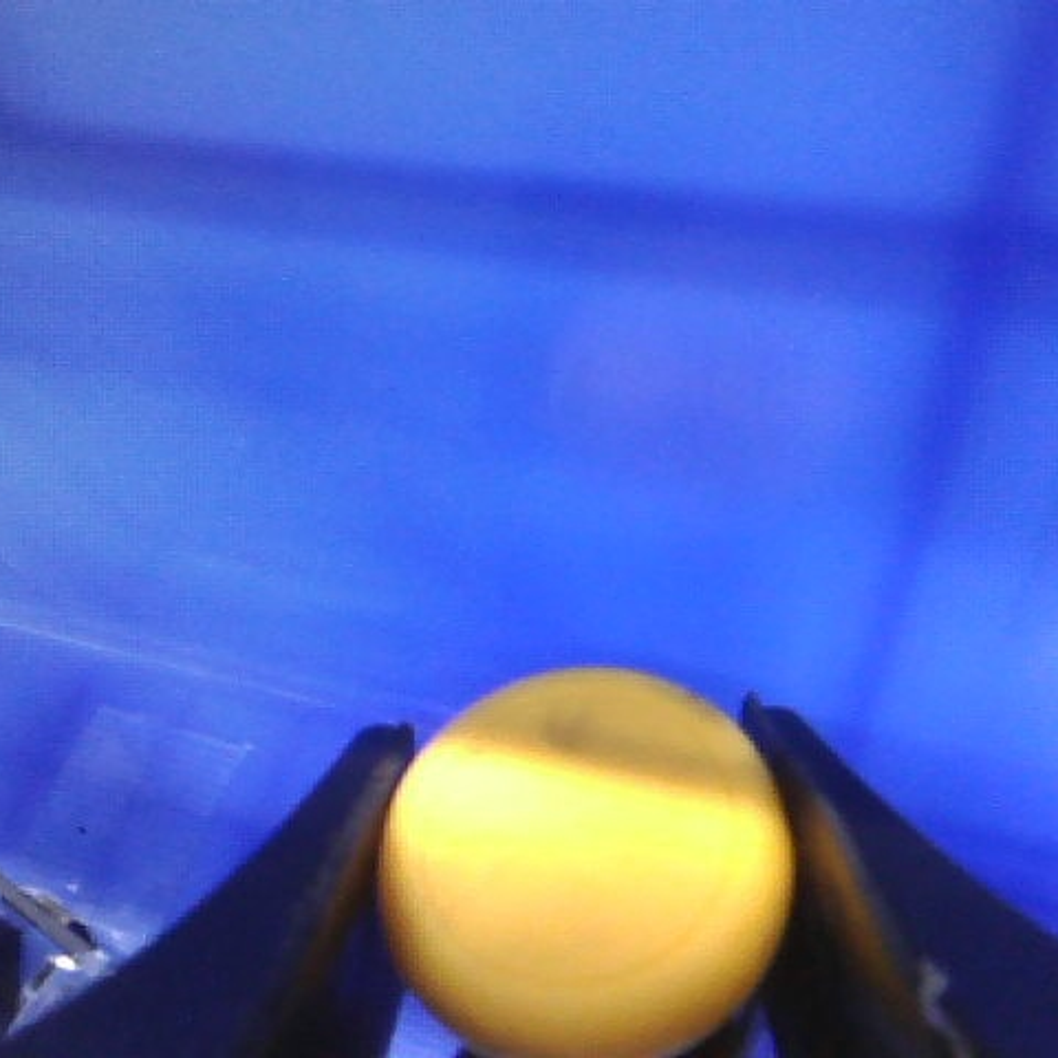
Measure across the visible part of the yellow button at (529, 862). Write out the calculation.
True span ≈ 3.4 cm
Edge pixels: (382, 862), (792, 862)
Apparent span = 792 − 382 = 410 px
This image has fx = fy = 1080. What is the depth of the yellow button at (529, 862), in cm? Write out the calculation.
Distance = focal length × true span ÷ apparent span = 1080 × 3.4 ÷ 410 = 9.0 cm
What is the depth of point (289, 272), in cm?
11.0
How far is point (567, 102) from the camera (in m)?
0.091
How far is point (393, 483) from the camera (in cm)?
13.4
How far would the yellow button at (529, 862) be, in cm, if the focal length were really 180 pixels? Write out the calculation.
Distance = focal length × true span ÷ apparent span = 180 × 3.4 ÷ 410 = 1.5 cm
